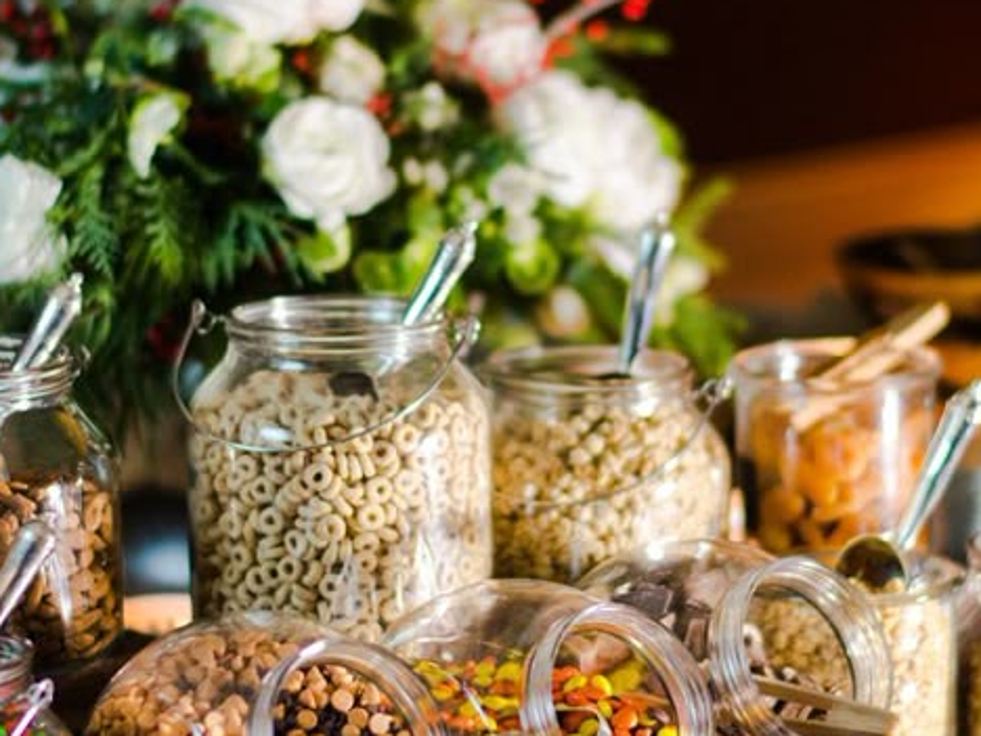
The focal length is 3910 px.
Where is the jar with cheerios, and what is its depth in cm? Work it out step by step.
Pixel: (334, 462)
Edge pixels: (330, 294), (342, 625)
Size in pixels = √((342 - 330)² + (625 - 294)²) = 331 px
Physical size ≈ 16.8 cm
Depth = focal length × physical size / size in pixels = 3910 × 16.8 / 331 = 198.5 cm
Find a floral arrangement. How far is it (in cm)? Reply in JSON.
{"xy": [269, 116], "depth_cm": 238.3}
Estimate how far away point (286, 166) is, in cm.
232.9
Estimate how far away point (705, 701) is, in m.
1.854
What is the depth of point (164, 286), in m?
2.333
